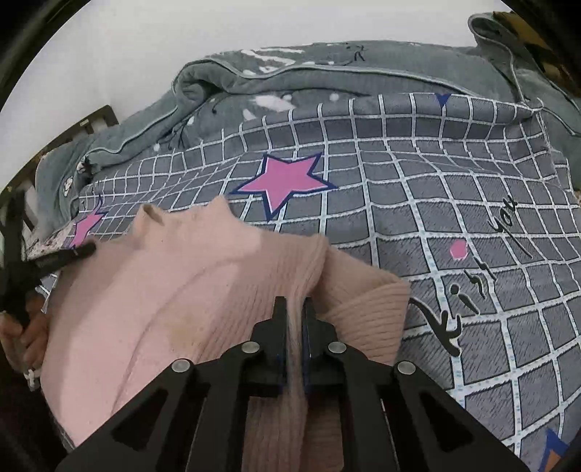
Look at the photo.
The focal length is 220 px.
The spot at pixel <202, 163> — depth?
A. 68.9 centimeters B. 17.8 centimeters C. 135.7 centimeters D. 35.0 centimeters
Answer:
D
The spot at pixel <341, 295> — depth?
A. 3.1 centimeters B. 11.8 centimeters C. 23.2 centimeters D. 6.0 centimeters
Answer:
B
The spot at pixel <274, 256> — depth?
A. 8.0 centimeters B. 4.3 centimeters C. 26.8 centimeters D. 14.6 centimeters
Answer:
D
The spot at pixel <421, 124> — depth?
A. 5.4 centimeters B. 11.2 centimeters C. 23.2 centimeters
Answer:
C
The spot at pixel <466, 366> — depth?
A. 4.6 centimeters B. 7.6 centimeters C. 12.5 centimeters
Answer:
B
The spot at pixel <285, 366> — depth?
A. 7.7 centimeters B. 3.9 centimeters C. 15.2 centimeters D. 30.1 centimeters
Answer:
A
